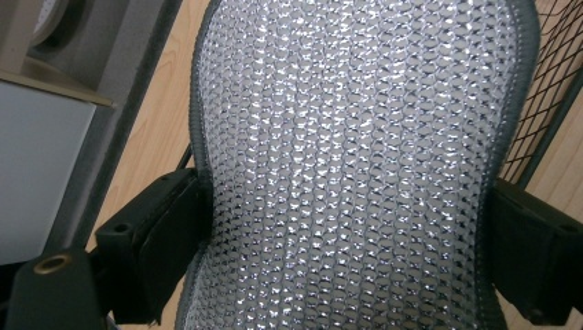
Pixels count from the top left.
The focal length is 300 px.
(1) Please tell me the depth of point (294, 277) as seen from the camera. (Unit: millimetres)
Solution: 75
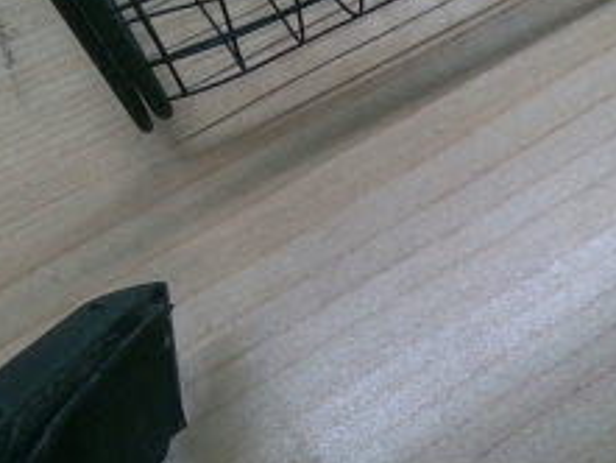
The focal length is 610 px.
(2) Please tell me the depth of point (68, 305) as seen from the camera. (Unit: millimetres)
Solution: 128
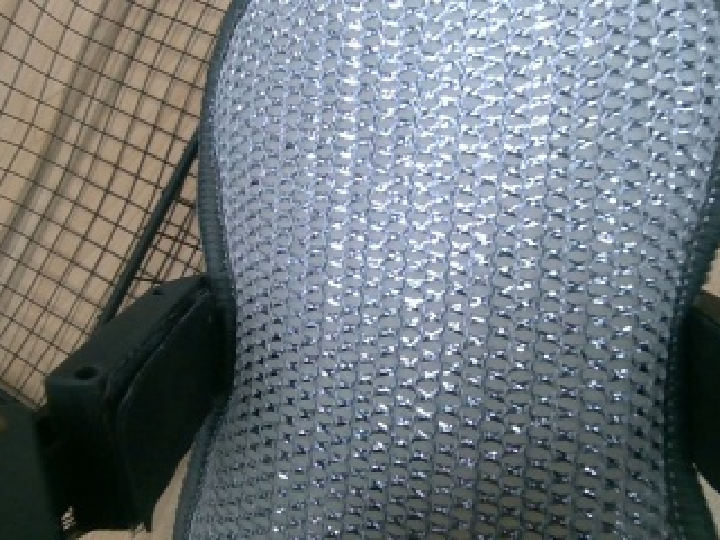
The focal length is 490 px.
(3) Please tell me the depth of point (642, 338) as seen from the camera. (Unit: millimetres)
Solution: 73
